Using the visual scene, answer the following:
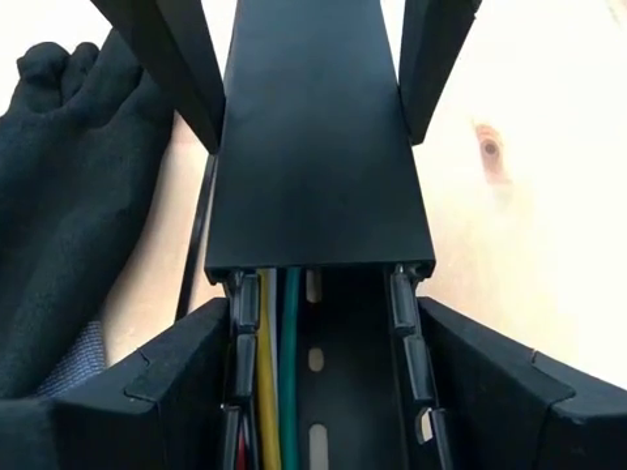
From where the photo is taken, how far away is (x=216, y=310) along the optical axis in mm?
89

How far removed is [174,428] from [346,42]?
11.2 centimetres

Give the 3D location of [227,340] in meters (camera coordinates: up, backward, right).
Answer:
(-0.022, -0.088, -0.018)

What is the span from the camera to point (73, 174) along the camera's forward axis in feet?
0.52

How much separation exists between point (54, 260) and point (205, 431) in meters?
0.09

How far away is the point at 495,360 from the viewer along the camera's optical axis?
0.07 metres

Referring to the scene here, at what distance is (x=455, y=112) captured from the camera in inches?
7.06

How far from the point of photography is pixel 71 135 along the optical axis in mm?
164

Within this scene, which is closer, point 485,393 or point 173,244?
point 485,393

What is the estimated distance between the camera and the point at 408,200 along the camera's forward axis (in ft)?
0.32

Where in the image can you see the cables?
(274, 372)

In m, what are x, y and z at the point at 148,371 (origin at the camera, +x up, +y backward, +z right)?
(-0.021, -0.062, -0.025)

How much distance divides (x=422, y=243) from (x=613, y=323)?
0.275 feet

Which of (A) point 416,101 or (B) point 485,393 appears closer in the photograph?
(B) point 485,393

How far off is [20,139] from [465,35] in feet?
0.51

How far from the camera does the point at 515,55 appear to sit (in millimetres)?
196

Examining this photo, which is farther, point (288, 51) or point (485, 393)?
point (288, 51)

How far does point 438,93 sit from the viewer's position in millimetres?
104
